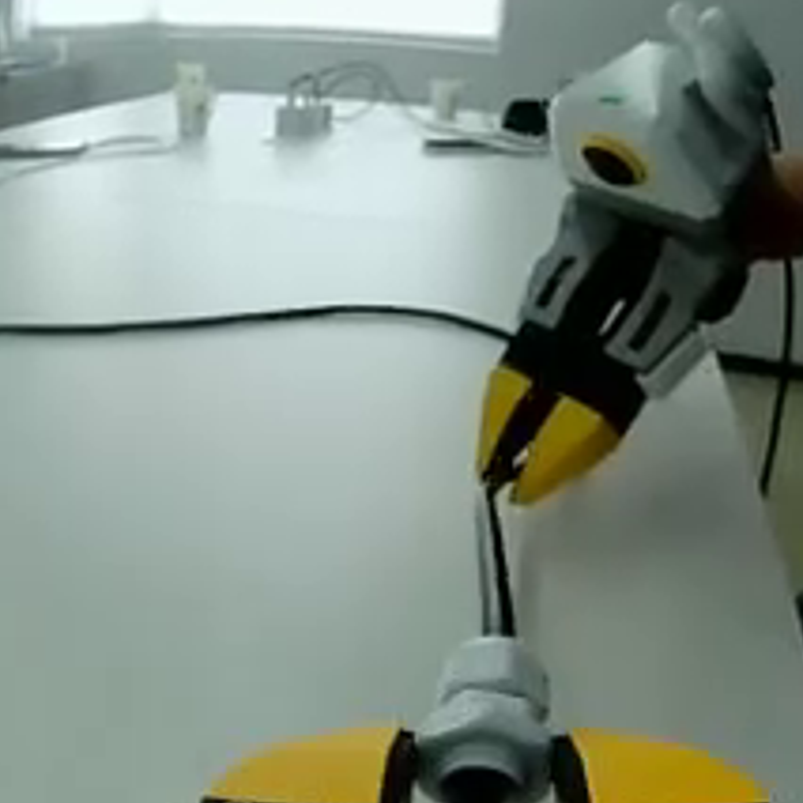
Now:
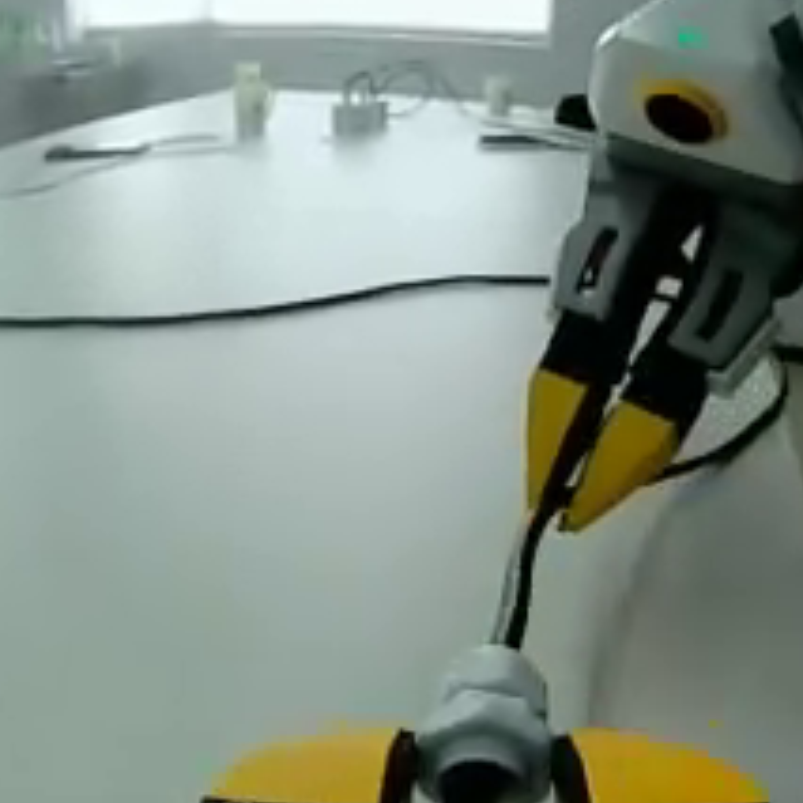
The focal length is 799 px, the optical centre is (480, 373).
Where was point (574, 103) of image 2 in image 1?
[524, 110]
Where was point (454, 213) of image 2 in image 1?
[397, 218]
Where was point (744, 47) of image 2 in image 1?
moved
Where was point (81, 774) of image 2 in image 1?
out of view
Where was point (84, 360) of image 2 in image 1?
[18, 366]
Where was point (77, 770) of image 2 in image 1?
out of view
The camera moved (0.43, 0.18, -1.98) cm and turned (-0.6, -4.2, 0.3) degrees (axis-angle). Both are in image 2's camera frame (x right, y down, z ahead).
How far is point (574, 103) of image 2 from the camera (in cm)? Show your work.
Match in image 1: (524, 110)
Lens distortion: too large to triangulate
Depth by eye ≈ 157.3 cm
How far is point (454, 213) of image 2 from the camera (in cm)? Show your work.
Match in image 1: (397, 218)
Lens distortion: small
Corrected for the turn = (397, 218) rotated by (0.6, 4.2, -0.3) degrees = (455, 210)
Parallax in y = 210 − 213 = -3 px, too small to triangulate
Depth by eye ≈ 85.8 cm
